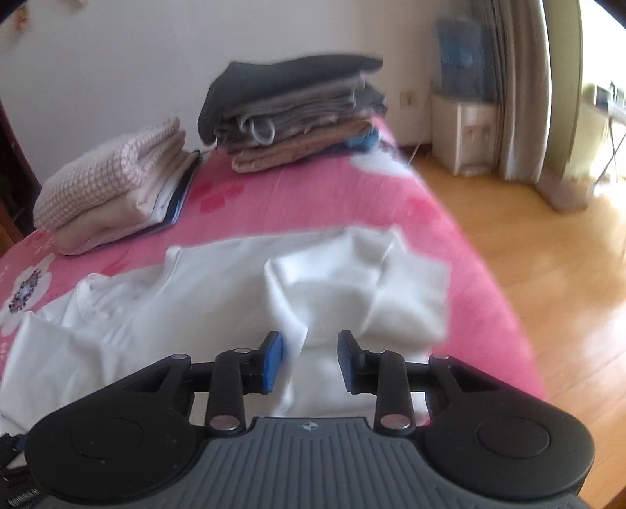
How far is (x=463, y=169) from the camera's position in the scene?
1.183 m

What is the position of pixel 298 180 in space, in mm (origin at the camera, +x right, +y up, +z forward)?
(-23, 126, 398)

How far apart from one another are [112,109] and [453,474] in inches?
61.31

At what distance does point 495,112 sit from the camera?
3.112 feet

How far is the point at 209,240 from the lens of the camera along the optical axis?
0.348m

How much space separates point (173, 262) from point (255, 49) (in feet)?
3.631

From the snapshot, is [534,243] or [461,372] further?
[534,243]

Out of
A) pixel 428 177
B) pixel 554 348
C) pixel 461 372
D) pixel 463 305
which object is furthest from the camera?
pixel 428 177

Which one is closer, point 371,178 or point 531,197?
point 371,178

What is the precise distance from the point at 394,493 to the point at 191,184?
53.7cm

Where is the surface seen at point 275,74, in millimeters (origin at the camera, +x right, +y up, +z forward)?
(-56, 276, 344)

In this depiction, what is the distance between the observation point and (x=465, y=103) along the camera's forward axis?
95.6cm

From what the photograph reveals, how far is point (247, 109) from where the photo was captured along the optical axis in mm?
336

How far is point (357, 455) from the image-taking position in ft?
0.156

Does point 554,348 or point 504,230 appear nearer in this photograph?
point 554,348

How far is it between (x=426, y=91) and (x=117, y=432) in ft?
4.974

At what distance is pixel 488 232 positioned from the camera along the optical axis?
938 mm

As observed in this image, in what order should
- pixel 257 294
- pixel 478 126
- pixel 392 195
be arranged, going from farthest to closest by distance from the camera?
1. pixel 478 126
2. pixel 392 195
3. pixel 257 294

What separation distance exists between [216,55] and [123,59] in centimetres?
44.1

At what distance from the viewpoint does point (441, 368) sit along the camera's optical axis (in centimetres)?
7.9

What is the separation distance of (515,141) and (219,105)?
1239 millimetres

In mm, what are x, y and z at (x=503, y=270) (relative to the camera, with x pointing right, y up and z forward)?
(614, 0, 811)

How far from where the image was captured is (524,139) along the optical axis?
93.2cm
